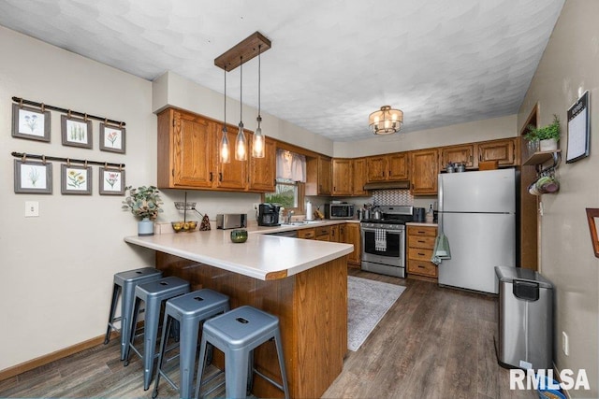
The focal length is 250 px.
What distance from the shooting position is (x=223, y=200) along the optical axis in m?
3.28

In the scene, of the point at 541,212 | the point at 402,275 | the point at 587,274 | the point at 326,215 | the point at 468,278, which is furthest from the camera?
the point at 326,215

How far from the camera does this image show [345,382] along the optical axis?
1.68m

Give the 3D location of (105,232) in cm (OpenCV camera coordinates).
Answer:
(-177, 30, 224)

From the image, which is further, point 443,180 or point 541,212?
point 443,180

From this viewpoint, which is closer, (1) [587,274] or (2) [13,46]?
(1) [587,274]

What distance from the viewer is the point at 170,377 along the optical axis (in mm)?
1746

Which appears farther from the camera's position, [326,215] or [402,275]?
[326,215]

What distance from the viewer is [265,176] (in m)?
3.51

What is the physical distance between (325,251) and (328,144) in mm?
3767

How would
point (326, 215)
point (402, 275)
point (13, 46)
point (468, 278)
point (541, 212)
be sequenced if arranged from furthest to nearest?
point (326, 215) → point (402, 275) → point (468, 278) → point (541, 212) → point (13, 46)

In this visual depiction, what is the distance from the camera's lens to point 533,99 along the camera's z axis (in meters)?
2.48

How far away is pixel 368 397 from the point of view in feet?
5.08

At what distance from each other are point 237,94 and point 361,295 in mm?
2969

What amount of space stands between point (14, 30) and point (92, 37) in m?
0.51

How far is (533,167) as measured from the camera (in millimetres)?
3008

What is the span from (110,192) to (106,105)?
2.63 ft

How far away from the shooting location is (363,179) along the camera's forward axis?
495 cm

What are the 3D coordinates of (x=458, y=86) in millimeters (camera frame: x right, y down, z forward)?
(1727, -1233, 2680)

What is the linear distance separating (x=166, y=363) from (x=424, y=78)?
343cm

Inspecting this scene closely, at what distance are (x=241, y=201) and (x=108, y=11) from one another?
2329mm

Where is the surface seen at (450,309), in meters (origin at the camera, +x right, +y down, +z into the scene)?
(1.73, 1.27, 2.82)

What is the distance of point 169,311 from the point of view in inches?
60.0
